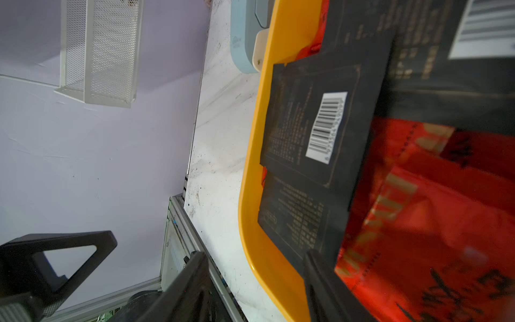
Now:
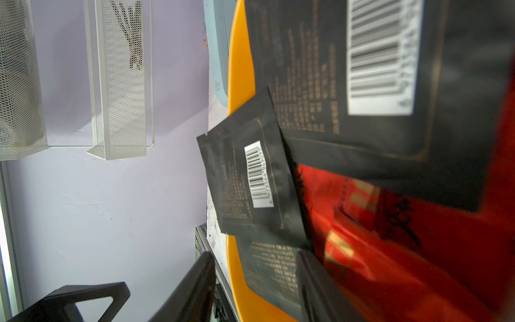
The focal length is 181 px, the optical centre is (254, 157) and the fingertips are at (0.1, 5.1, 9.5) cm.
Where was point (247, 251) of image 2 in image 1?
[274, 193]
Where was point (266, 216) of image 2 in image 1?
[315, 170]
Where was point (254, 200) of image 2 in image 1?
[309, 150]
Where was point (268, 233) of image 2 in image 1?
[308, 184]
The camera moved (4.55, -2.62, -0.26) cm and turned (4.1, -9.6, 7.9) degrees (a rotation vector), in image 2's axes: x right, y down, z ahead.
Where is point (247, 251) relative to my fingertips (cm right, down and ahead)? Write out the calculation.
Match in image 1: (274, 193)
Lens distortion: small
With the camera's turn undone = (274, 193) rotated by (-4.1, 9.6, -7.9) degrees = (312, 203)
Disparity in x = 312 - 247 = 65 px
Pixels from centre = 312 - 254 = 58 px
Depth = (focal length * move right - pixels from centre * move ahead) / disparity = (181 * 4.55 - 58 * (-0.26)) / 65 = (823.55 - (-15.08)) / 65 = 838.63 / 65 = 12.9 cm
Right of the camera: about -0.4 cm
Down from the camera: about 6.2 cm
Offset = (right, down, depth) - fingertips = (-0.4, 6.2, 12.9) - (0.1, 5.1, 9.5) = (-0.5, 1.1, 3.4) cm
Would closing now pinch that exact spot? no
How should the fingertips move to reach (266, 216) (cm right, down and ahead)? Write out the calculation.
Match in image 1: (315, 170)
Lens distortion: small
With the camera's turn undone = (315, 170) rotated by (-4.1, 9.6, -7.9) degrees = (354, 173)
Disparity in x = 354 - 266 = 88 px
Pixels from centre = 354 - 254 = 100 px
Depth = (focal length * move right - pixels from centre * move ahead) / disparity = (181 * 4.55 - 100 * (-0.26)) / 88 = (823.55 - (-26)) / 88 = 849.55 / 88 = 9.7 cm
Right of the camera: about 0.7 cm
Down from the camera: about 3.0 cm
Offset = (right, down, depth) - fingertips = (0.7, 3.0, 9.7) - (0.1, 5.1, 9.5) = (0.6, -2.1, 0.2) cm
Would closing now pinch that exact spot? no
